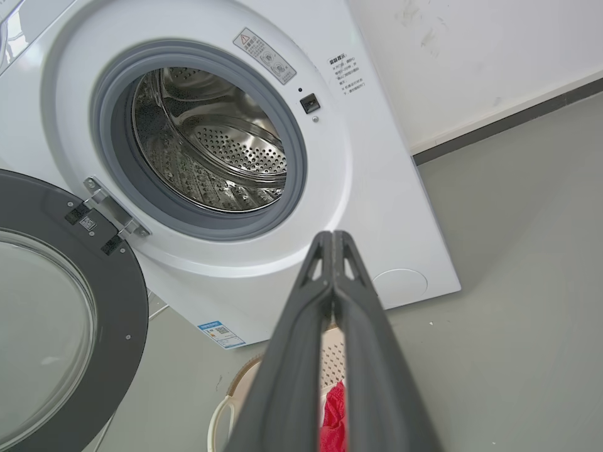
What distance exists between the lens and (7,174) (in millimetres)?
472

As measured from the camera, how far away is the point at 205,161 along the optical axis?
912mm

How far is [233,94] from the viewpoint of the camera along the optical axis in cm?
79.1

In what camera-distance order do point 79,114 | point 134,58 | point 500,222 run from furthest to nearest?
point 500,222 > point 79,114 > point 134,58

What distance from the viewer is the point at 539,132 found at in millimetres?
854

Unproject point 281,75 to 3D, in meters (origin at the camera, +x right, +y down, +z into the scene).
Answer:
(-0.027, -0.200, 0.413)

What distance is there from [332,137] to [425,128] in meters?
0.66

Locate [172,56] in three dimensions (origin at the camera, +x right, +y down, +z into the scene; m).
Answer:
(-0.169, -0.221, 0.414)

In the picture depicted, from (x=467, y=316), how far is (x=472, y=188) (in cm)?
41.3

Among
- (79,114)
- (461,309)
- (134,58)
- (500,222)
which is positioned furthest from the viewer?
(500,222)

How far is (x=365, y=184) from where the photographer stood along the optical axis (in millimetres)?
475

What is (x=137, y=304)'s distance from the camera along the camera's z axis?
0.58 m

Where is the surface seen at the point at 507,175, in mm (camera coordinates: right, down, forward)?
(557, -138, 801)

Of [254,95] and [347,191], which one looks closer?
[254,95]

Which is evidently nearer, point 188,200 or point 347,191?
point 347,191

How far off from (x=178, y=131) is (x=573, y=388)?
39.55 inches

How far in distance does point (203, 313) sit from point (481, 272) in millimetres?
629

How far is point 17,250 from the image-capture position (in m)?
0.46

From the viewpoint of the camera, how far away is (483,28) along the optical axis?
79.1cm

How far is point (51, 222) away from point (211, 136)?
47.7cm

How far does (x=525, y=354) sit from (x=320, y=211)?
41.8 centimetres

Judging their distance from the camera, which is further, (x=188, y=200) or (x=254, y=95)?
(x=188, y=200)

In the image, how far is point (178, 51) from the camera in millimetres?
412
